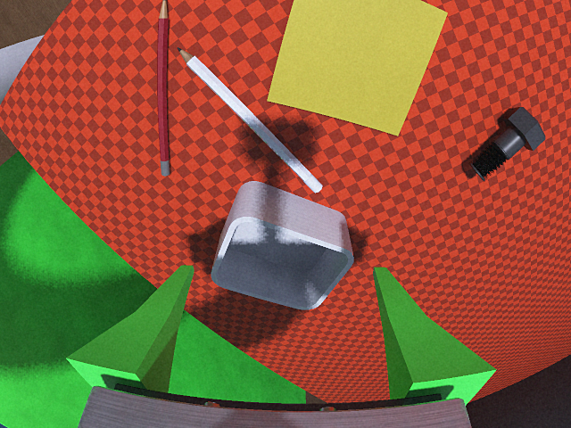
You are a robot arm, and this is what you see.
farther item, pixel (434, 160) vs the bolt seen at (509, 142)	Pixel (434, 160)
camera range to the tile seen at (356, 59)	7.3 in
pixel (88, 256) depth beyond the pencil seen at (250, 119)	11.4 in
